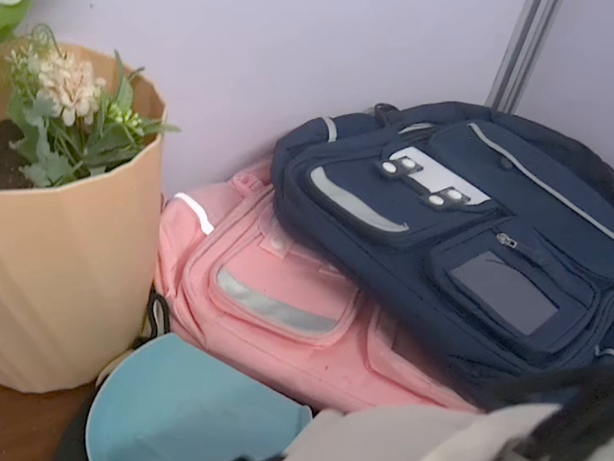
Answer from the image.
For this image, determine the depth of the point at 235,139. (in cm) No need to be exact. approximately 58 cm
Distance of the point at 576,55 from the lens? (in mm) approximately 698 mm
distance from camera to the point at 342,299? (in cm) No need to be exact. approximately 45 cm
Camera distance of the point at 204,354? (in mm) approximately 393 mm
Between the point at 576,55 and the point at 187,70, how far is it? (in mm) approximately 468 mm
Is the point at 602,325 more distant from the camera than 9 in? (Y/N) Y
